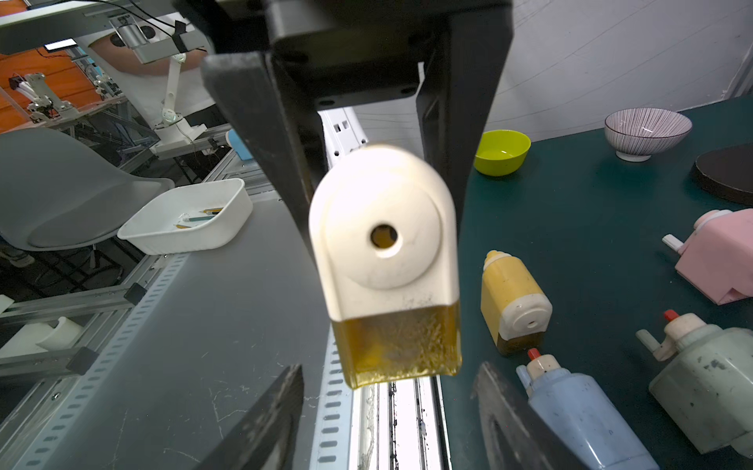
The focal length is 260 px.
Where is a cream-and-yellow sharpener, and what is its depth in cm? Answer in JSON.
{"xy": [382, 209], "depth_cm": 7.2}
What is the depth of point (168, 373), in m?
0.357
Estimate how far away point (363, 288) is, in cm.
8.3
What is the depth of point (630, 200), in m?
0.429
